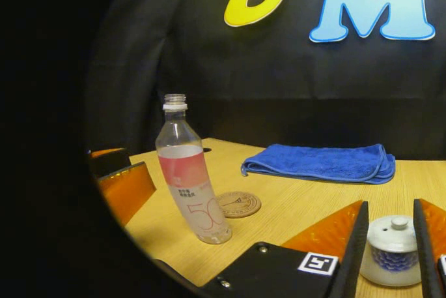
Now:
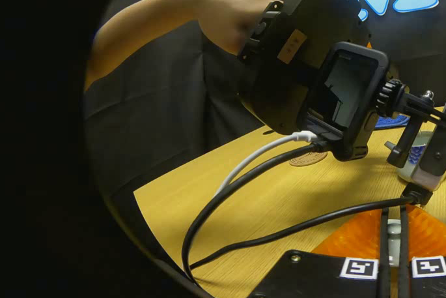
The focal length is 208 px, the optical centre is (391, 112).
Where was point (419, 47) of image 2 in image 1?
[399, 85]
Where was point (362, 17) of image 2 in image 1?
[340, 35]
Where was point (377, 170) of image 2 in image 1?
hidden
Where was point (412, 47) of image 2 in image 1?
[390, 84]
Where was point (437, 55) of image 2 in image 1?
[418, 97]
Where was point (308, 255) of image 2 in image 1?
on the gripper
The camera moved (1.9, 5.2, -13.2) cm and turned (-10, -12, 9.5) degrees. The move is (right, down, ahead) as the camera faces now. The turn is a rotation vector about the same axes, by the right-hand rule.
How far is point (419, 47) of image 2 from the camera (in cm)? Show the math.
Match in image 1: (399, 85)
Lens distortion: too large to triangulate
Depth ≈ 64.9 cm
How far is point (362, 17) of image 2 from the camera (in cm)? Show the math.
Match in image 1: (340, 35)
Lens distortion: too large to triangulate
Depth ≈ 64.2 cm
